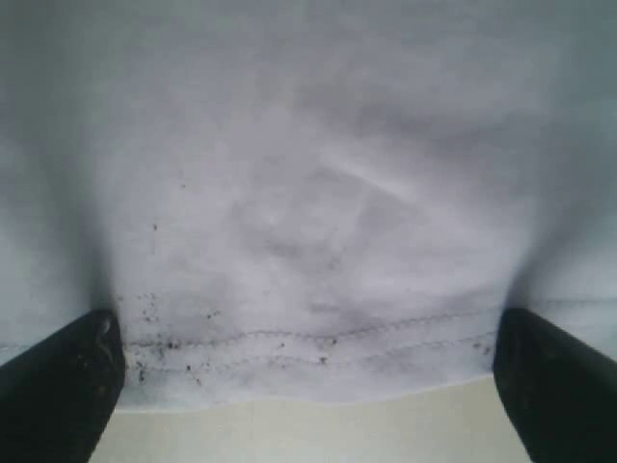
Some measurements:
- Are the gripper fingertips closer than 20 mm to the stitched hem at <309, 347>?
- Yep
